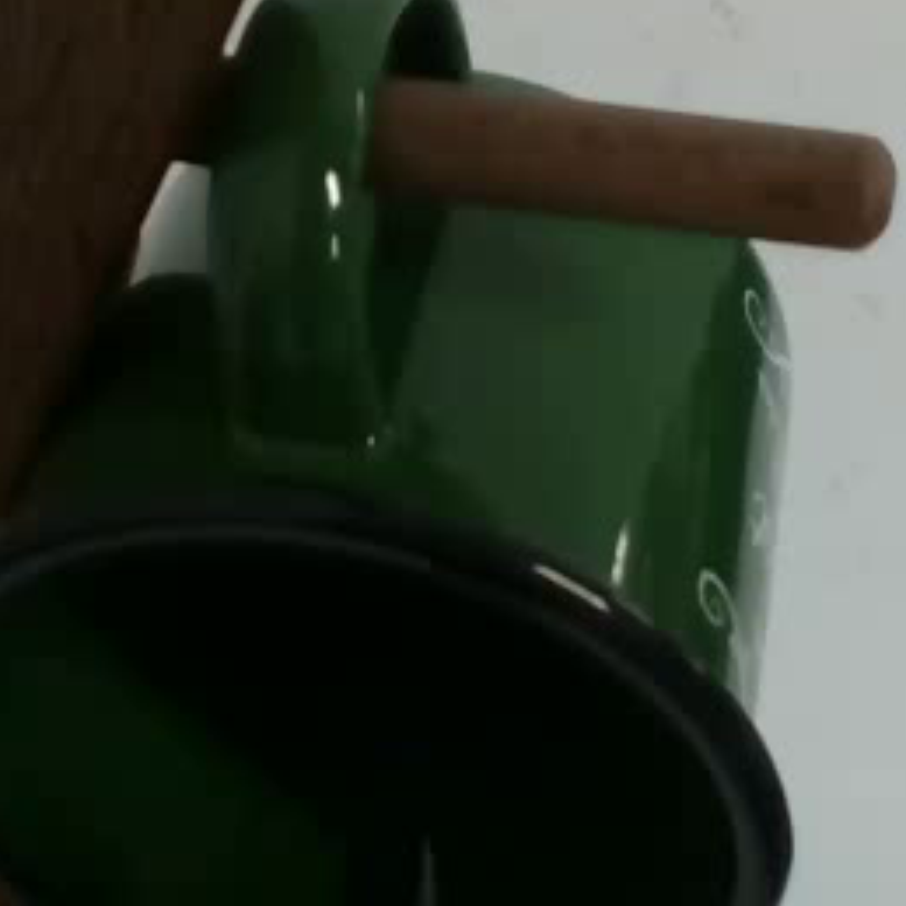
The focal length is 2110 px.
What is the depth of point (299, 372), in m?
0.18
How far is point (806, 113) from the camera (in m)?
0.42
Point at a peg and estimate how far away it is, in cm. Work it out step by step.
Position in the image: (631, 159)
Edges: (379, 124), (891, 203)
Apparent size = sqrt((891 - 379)^2 + (203 - 124)^2) = 518 px
Real size ≈ 4.4 cm
Depth = focal length * real size / apparent size = 2110 * 4.4 / 518 = 17.9 cm
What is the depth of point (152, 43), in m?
0.18
